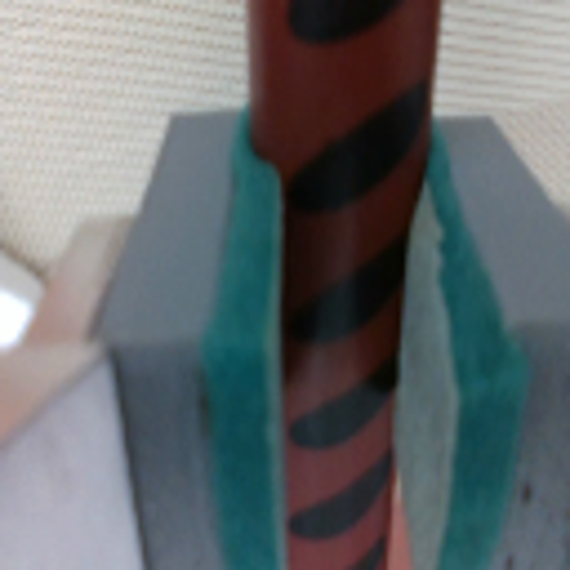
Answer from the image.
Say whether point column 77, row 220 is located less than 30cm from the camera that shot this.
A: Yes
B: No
A
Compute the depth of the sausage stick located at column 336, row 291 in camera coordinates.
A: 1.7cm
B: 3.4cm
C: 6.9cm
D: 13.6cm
C
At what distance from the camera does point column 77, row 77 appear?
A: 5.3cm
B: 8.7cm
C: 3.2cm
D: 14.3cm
D
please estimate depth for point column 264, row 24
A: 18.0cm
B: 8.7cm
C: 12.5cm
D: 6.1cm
D
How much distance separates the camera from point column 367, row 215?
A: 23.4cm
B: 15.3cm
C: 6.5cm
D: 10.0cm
C
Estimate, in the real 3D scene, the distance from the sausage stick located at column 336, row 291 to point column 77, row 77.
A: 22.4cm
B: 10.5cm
B
